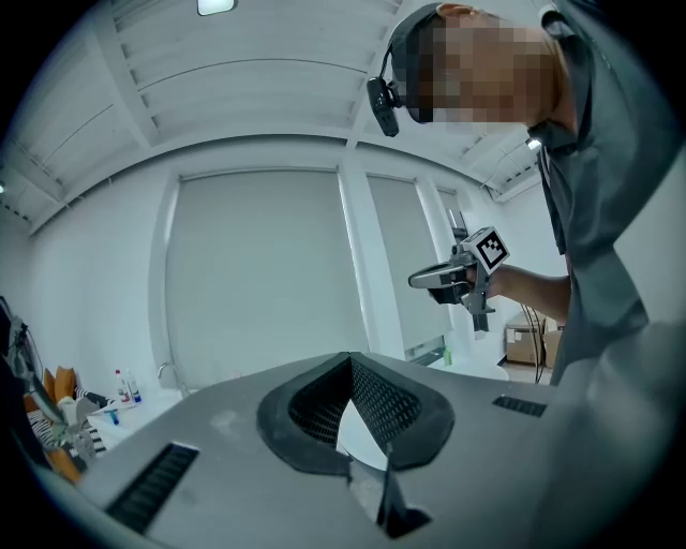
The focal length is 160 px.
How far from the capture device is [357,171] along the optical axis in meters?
1.305

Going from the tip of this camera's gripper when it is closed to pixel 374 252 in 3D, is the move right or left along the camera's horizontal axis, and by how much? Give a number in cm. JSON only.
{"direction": "right", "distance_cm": 22.0}

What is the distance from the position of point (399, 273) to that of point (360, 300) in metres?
0.446

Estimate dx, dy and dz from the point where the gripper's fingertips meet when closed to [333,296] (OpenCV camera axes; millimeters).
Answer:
(-89, 117, 1112)

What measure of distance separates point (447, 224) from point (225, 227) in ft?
6.733

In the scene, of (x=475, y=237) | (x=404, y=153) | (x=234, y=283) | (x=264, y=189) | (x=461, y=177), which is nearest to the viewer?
(x=475, y=237)

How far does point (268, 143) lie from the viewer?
105.6 cm

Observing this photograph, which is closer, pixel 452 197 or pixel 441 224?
pixel 441 224

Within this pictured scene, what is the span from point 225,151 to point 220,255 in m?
0.875

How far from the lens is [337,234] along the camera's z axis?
1.313 meters

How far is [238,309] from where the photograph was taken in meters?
1.003

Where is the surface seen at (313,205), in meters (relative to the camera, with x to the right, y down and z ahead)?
(-0.261, -0.581, 1.290)

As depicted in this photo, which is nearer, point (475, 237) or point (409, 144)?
point (475, 237)

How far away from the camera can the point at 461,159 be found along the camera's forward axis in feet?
5.292

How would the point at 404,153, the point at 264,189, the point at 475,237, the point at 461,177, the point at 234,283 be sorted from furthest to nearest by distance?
the point at 461,177 → the point at 404,153 → the point at 264,189 → the point at 234,283 → the point at 475,237

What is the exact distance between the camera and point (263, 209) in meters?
1.158

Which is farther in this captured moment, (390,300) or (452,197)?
(452,197)

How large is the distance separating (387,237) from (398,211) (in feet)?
1.135

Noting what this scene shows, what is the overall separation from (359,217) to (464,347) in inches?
66.68

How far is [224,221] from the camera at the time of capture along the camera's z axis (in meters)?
1.054

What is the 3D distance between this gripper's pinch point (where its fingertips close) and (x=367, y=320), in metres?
1.184

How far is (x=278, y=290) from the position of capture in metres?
1.107

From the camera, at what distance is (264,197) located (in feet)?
3.852

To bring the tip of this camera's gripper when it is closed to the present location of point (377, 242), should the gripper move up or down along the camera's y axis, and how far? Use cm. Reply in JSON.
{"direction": "up", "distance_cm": 29.7}

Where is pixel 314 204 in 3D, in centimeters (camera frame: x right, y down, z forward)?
(-25.3, -59.3, 129.5)

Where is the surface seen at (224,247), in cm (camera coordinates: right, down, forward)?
(-88.7, -20.0, 103.1)

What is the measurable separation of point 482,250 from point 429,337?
1.473 meters
